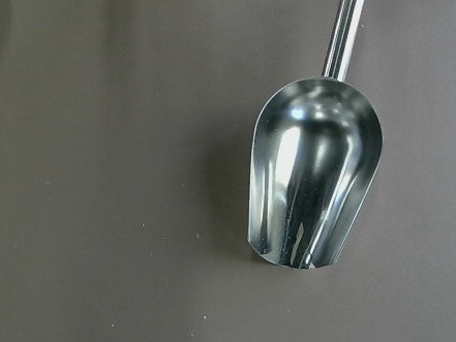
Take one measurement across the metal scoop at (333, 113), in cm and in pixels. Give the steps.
Physical size ≈ 8.4 cm
Edges: (265, 105), (377, 119)
Size in pixels = sqrt((377 - 265)^2 + (119 - 105)^2) = 113 px
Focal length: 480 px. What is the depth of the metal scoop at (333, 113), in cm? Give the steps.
Depth = focal length * physical size / size in pixels = 480 * 8.4 / 113 = 35.7 cm
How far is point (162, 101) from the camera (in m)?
0.392
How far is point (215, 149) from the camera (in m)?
0.389
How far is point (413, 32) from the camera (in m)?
0.412
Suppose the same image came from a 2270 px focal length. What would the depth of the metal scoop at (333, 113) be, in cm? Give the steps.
Depth = focal length * physical size / size in pixels = 2270 * 8.4 / 113 = 168.7 cm
